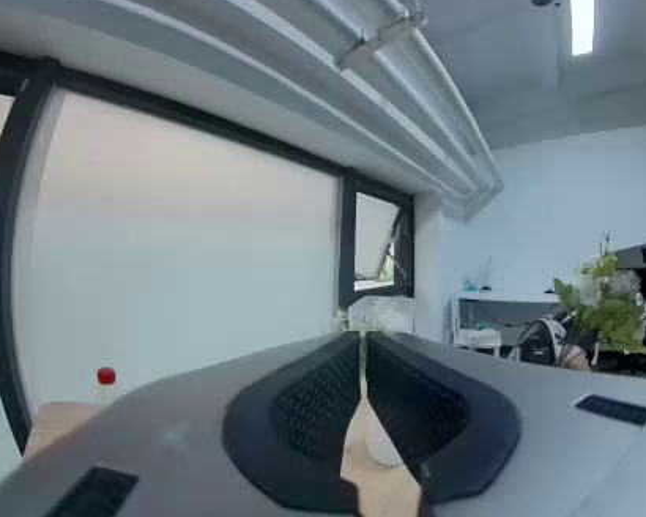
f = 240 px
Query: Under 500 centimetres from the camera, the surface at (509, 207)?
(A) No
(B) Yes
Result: (B) Yes
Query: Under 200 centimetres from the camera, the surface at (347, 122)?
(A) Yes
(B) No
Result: (A) Yes
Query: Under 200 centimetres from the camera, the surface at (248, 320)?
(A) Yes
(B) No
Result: (A) Yes
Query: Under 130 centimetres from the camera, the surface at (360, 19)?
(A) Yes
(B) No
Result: (A) Yes
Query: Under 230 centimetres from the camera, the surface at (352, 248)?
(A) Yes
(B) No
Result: (A) Yes
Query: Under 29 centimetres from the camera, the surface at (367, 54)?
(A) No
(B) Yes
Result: (A) No
